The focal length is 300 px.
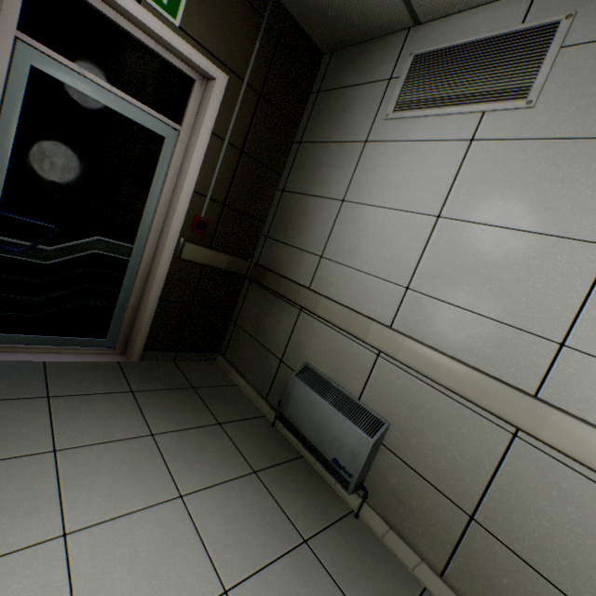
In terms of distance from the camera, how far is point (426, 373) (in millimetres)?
1744

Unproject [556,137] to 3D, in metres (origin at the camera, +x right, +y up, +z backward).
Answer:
(1.33, 0.83, -1.54)

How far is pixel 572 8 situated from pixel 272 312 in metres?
2.68

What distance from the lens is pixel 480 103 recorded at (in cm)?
180

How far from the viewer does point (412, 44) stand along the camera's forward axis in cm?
223

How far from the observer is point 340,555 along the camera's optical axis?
5.24 ft

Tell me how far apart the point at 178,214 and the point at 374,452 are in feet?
7.64

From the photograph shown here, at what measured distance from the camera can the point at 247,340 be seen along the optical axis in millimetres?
3020

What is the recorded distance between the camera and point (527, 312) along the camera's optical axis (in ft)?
4.93

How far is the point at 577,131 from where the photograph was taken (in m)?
1.48

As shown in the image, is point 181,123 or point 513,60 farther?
point 181,123

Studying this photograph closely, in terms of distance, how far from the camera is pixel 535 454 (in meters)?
1.40

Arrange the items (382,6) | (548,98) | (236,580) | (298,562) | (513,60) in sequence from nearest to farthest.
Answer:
(236,580) < (298,562) < (548,98) < (513,60) < (382,6)

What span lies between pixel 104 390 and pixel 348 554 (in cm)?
191

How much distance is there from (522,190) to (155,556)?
8.20 ft

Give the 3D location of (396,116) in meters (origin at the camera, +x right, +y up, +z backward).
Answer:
(0.73, 1.34, -2.20)

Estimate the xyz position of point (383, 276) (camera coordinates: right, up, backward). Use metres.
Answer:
(0.60, 0.15, -2.09)

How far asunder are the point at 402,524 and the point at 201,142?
3.03 m

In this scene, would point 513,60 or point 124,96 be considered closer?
point 513,60

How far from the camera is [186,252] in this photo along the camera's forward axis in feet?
8.66

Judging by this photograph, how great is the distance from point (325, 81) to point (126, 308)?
2.81m

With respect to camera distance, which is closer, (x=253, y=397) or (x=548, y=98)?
(x=548, y=98)

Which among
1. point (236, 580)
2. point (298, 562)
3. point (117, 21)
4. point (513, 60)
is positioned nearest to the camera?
point (236, 580)
